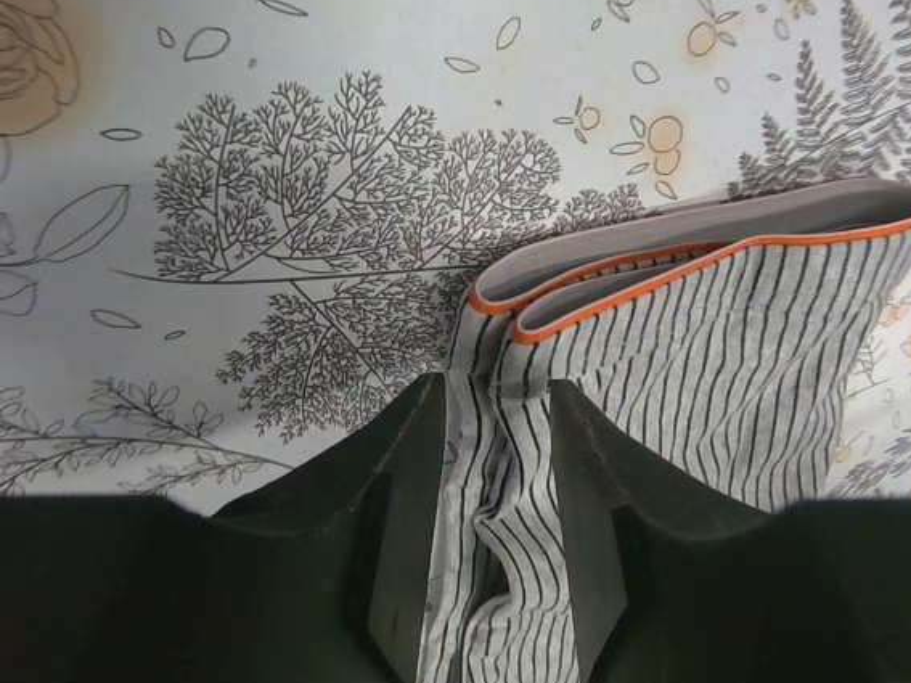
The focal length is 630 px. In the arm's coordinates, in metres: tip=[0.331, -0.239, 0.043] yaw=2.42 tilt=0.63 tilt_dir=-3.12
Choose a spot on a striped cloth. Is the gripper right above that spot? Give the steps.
Striped cloth: at (712, 325)
Going straight down, the gripper lands at: (473, 366)
Offset right in the image ≈ 0.076 m
Offset up in the image ≈ -0.003 m
Image right, in the arm's axes = (cos(yaw), sin(yaw)) = (cos(2.42), sin(2.42)) = (-0.751, 0.661)
Image up, in the arm's axes = (-sin(yaw), cos(yaw)) = (-0.661, -0.751)
Move = offset right · image right + offset up · image up = 0.076 · (-0.751, 0.661) + (-0.003) · (-0.661, -0.751) = (-0.055, 0.052) m
Target = tip + move = (0.331, -0.239) + (-0.055, 0.052) = (0.276, -0.187) m
Length of the move = √((-0.055)² + 0.052²) = 0.076 m
Lined up (within 0.02 m)? 0.076 ≥ 0.02, so no
